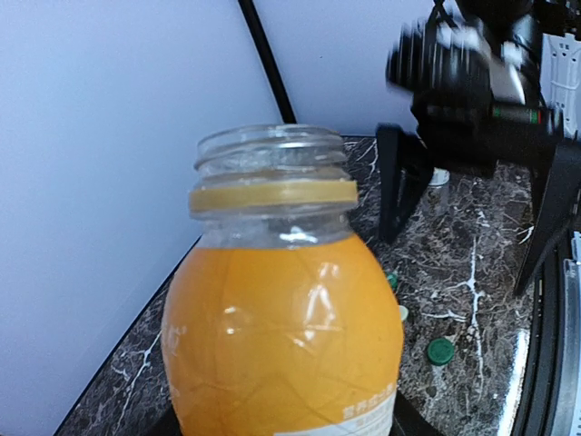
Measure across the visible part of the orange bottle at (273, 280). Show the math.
Real span ~ 5.0 cm
Edge pixels: (173, 280), (386, 280)
Apparent span = 386 - 173 = 213 px
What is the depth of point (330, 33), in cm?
74.0
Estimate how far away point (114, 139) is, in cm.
55.4
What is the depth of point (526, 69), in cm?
14.2
